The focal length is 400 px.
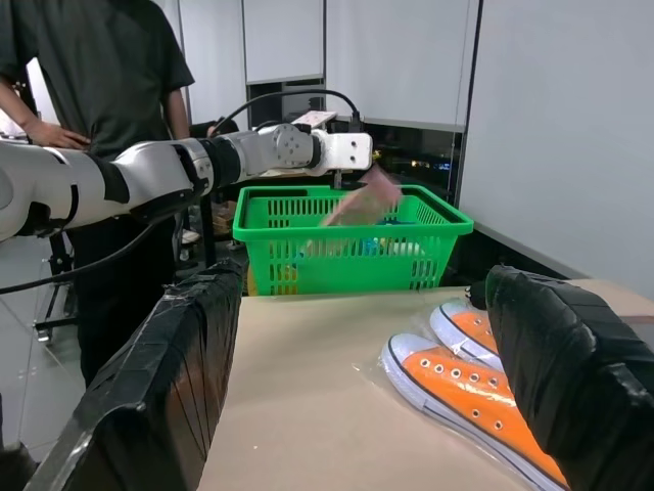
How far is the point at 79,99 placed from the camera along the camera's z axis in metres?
1.01

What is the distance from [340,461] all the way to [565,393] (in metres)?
0.34

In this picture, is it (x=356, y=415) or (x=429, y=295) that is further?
(x=429, y=295)

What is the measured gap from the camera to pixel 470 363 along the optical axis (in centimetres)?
40.2

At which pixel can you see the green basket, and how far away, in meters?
(347, 246), 0.649 meters

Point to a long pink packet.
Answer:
(360, 206)

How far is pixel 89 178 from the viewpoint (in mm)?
308

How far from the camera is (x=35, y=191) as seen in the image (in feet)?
0.88

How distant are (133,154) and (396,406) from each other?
356 millimetres

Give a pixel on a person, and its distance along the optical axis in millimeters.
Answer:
(92,61), 996 millimeters

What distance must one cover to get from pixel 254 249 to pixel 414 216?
1.272ft

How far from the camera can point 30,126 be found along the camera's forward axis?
102.1cm

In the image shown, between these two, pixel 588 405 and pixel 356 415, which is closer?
pixel 588 405

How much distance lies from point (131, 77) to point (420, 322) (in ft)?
3.11

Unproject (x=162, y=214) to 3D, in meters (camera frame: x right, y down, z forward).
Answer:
(-0.146, -0.029, 0.370)

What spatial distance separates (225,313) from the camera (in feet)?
0.28

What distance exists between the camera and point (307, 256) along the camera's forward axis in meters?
0.64

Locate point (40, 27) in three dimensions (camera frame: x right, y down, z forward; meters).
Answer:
(-0.684, -0.532, 0.966)

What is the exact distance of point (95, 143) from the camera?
1.04m

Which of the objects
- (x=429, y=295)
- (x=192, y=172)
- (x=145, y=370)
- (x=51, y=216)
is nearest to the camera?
(x=145, y=370)
